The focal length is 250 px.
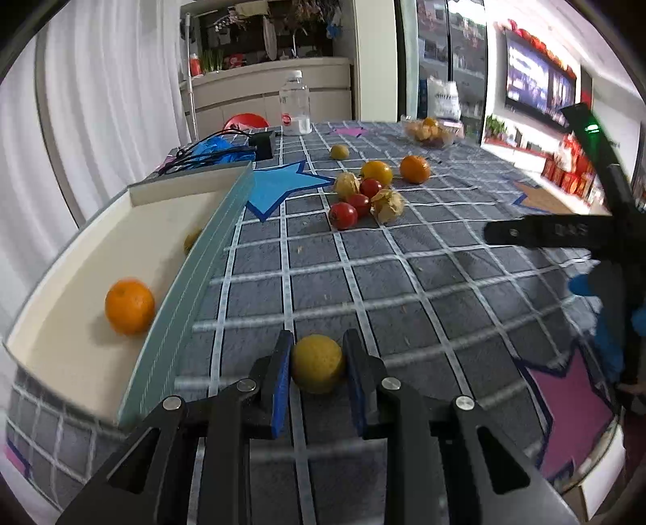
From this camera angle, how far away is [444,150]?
0.402 meters

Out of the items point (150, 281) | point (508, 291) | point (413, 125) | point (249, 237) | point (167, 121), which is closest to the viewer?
point (508, 291)

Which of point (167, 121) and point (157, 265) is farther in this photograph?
point (167, 121)

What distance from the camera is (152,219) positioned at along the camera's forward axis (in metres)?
0.248

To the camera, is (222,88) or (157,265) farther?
(222,88)

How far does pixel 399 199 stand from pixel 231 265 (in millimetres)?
152

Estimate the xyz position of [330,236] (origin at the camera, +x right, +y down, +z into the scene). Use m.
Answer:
(0.012, -0.031, 0.199)

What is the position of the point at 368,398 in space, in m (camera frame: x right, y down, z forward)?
(0.017, 0.039, 0.071)

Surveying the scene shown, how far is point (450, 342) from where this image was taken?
4.74 inches

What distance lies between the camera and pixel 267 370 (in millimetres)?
86

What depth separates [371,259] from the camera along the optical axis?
17.5cm

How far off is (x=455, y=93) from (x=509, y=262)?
1894 millimetres

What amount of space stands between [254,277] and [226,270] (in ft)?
0.083

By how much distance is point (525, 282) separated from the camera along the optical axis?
0.478 ft

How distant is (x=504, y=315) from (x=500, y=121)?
2.976 m

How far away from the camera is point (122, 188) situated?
64.7 cm

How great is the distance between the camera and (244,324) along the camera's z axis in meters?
0.141

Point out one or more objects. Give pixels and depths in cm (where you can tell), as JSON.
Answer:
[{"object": "small yellow fruit", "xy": [317, 363], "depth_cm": 9.8}, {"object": "small yellow-green fruit", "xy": [192, 241]}, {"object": "white tray", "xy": [194, 274], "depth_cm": 14.0}]
